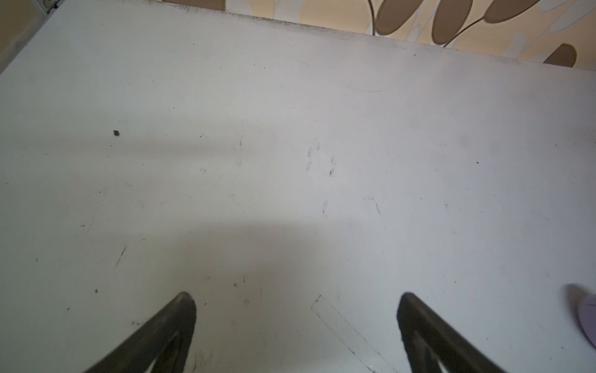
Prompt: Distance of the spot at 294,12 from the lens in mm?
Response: around 364 millimetres

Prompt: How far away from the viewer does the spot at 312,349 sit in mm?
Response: around 142 millimetres

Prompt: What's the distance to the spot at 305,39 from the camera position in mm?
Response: around 329 millimetres

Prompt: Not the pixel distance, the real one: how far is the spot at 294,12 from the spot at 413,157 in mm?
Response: around 312 millimetres

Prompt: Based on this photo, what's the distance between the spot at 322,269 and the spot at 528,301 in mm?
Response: around 191 millimetres

